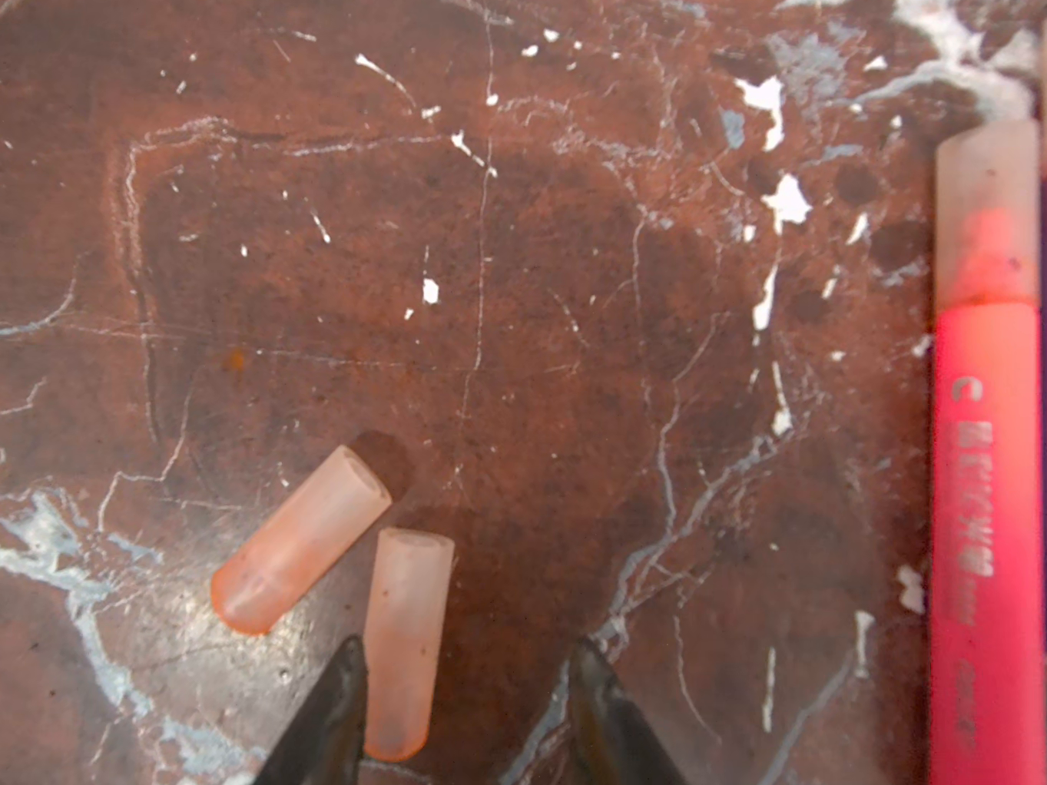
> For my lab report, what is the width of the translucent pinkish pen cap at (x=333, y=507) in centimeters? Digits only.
1.5
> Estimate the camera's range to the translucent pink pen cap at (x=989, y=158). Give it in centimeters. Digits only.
10.6
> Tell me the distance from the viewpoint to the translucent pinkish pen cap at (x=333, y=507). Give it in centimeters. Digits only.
10.2
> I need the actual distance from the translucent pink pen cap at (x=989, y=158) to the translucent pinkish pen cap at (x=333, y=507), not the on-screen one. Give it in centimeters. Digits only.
14.8
